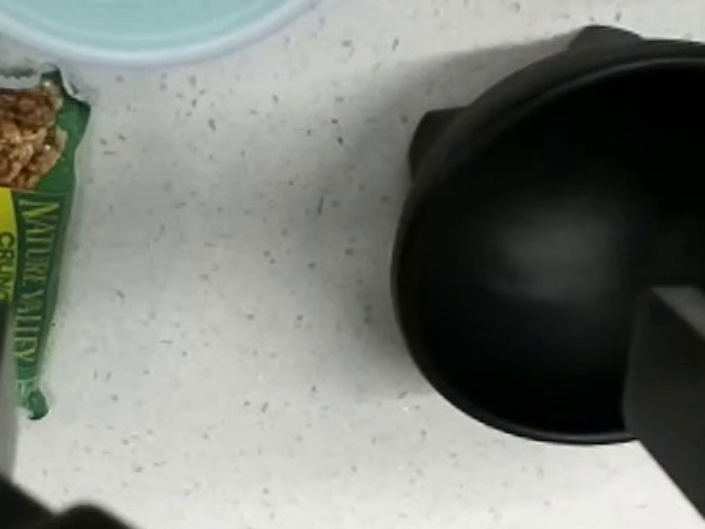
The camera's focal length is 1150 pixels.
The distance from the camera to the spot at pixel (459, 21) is 0.34 m.
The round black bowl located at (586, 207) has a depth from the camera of 0.38 m.
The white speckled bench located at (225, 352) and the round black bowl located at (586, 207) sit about 0.12 m from each other.
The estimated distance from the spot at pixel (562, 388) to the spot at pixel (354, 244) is 0.08 m.
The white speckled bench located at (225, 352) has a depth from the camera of 0.39 m.
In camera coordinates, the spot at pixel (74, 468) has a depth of 0.41 m.
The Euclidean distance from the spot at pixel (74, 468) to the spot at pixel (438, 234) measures 0.16 m.
